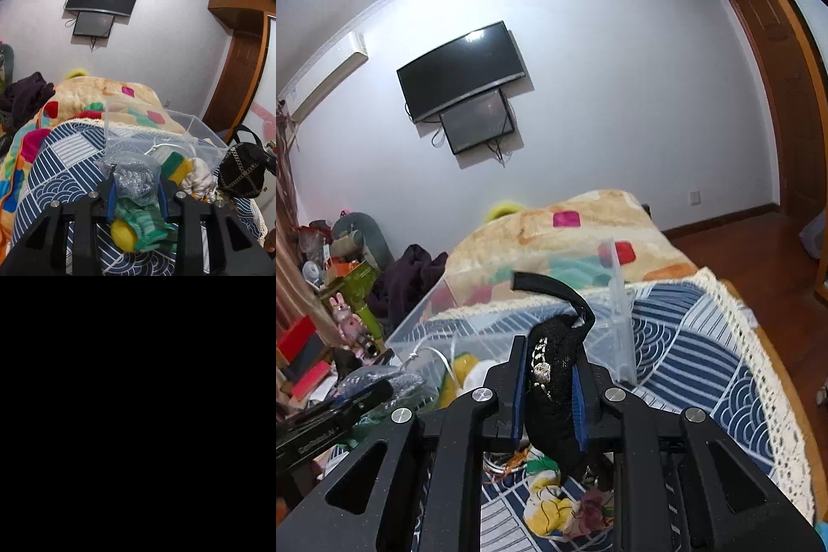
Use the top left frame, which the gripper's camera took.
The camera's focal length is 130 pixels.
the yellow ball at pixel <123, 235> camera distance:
103 millimeters.
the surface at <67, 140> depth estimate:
237 millimeters.
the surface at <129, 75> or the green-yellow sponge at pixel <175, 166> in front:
The green-yellow sponge at pixel <175, 166>.
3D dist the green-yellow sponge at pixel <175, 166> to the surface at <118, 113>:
209 millimeters.
